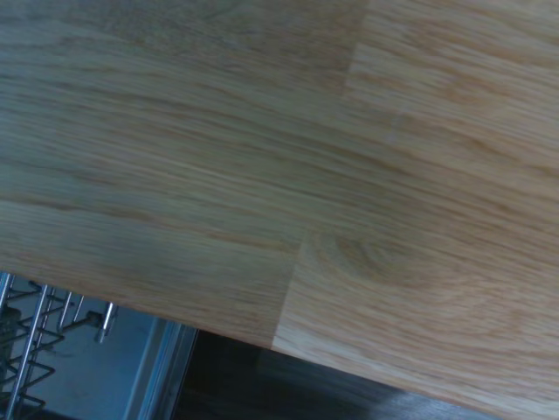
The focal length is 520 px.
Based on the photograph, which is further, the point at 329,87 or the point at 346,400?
the point at 346,400

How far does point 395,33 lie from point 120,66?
10.7cm

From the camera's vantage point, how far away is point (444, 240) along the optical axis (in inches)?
8.05

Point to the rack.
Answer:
[35, 342]

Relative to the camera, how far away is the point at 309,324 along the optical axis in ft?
0.669

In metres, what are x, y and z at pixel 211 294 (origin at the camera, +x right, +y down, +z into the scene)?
(-0.029, 0.032, 0.204)

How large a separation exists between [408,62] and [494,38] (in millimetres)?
34

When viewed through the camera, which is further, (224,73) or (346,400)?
(346,400)

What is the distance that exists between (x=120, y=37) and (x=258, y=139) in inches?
2.63

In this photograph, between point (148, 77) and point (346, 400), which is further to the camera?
point (346, 400)

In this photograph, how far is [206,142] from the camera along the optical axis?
20.5 cm

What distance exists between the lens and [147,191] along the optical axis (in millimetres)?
205

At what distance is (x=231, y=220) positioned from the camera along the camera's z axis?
0.673ft

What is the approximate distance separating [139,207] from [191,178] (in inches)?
0.92

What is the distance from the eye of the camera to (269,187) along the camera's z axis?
0.205 metres

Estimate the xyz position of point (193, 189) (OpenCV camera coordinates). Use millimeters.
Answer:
(-37, -9, 205)

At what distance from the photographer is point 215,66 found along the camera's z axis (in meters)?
0.205

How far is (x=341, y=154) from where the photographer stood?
0.205 m
